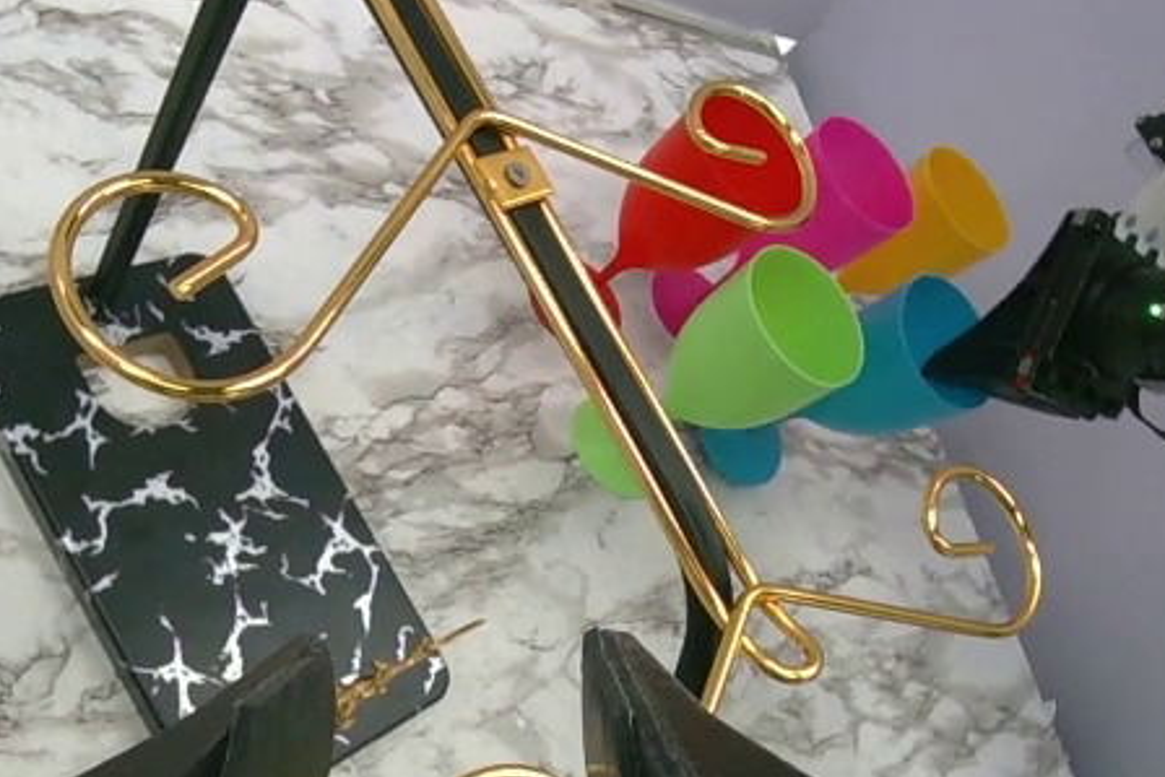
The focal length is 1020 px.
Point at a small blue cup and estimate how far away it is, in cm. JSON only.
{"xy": [927, 315], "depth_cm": 59.0}
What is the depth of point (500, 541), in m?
0.584
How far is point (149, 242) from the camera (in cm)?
53.6
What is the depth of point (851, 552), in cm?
74.5
